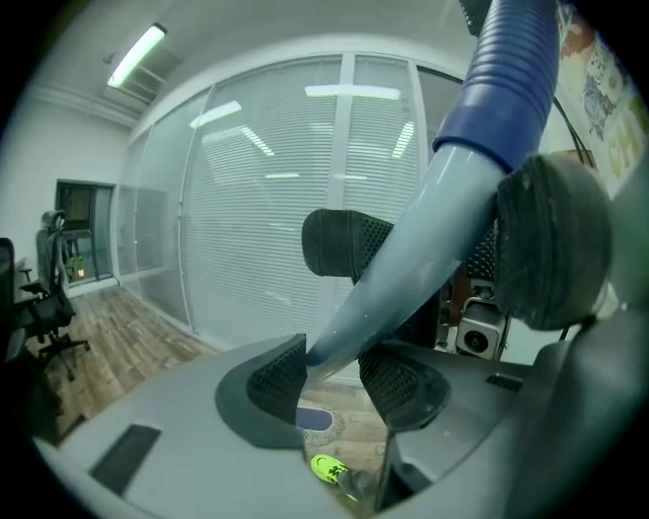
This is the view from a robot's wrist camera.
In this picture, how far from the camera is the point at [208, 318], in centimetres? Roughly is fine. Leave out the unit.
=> 107
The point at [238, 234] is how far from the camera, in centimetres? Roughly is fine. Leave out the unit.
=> 90
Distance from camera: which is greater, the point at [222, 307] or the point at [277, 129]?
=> point at [222, 307]
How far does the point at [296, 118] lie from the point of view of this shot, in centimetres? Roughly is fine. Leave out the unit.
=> 75
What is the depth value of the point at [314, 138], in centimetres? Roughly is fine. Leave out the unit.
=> 75
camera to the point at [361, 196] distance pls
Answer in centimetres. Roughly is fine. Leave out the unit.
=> 77
